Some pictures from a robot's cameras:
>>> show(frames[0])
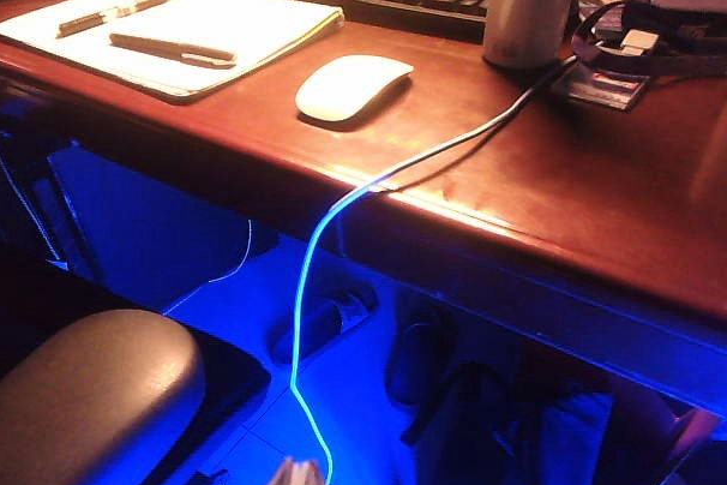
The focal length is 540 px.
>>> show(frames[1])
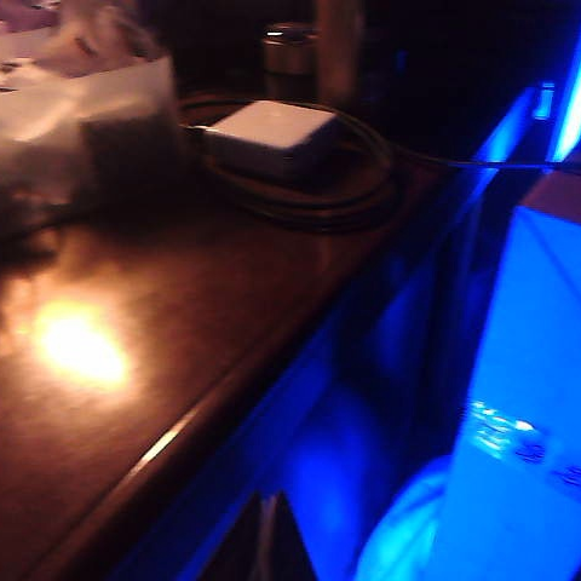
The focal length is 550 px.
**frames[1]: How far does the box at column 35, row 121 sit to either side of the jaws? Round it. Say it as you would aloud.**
Left: seventeen centimetres

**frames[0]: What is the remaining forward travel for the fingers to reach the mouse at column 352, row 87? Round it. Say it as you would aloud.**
Thirty-six centimetres

